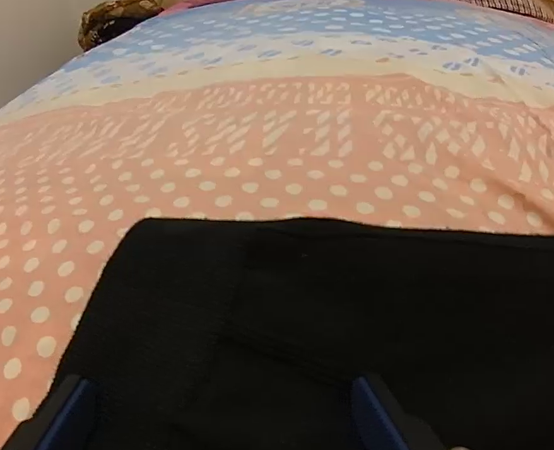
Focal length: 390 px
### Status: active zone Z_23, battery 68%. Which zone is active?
The active zone is Z_23.

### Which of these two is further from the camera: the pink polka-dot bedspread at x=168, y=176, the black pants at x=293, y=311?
the pink polka-dot bedspread

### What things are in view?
Black cloth item, patterned bedspread, gripper fingers, patterned fabric at the back, wall

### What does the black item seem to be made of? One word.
Fabric

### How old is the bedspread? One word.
Unknown

